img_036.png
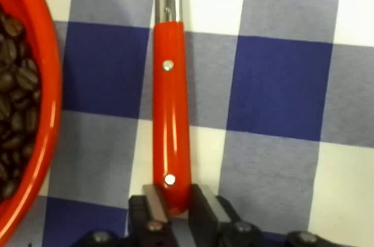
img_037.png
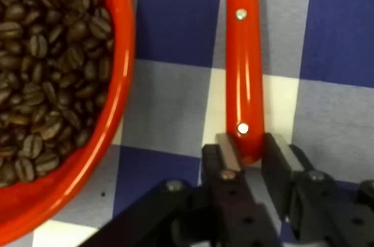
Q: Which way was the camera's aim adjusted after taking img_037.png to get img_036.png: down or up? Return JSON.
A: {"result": "up"}
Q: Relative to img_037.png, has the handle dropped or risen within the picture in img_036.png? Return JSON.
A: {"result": "dropped"}
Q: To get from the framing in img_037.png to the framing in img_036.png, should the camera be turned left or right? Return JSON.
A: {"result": "right"}
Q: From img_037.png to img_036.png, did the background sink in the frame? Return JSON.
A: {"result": "yes"}
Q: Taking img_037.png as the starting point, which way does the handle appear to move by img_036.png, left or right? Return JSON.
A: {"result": "left"}
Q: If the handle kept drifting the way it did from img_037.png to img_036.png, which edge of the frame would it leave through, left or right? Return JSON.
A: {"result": "left"}
